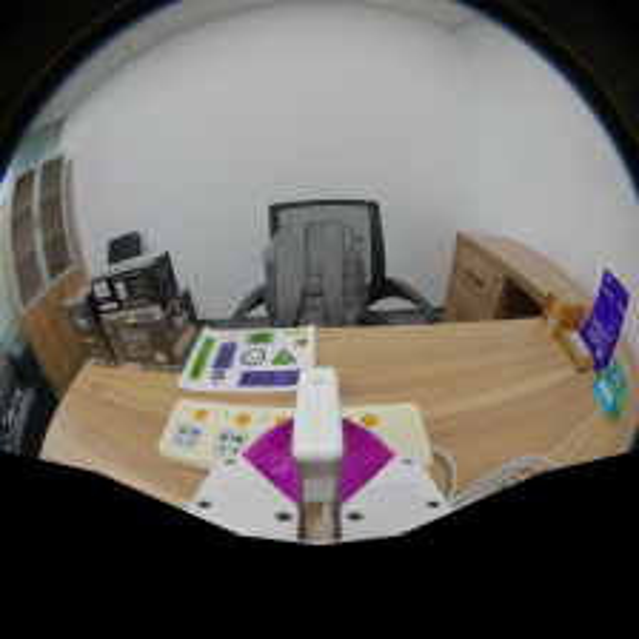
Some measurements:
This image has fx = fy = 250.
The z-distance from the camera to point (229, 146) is 106.3 centimetres.
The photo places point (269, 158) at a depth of 112.7 centimetres.
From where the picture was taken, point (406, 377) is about 31.0 centimetres away.
